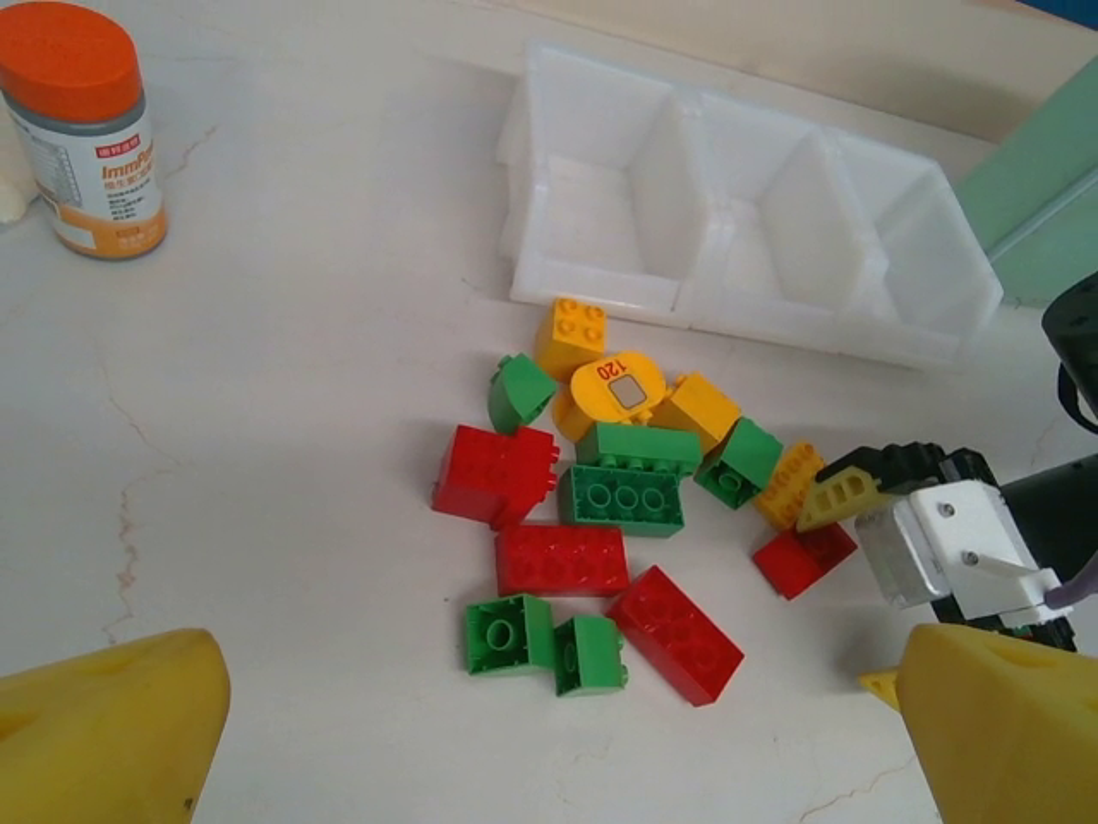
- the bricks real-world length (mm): 68
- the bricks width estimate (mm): 31
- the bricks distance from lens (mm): 366
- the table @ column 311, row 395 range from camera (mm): 351
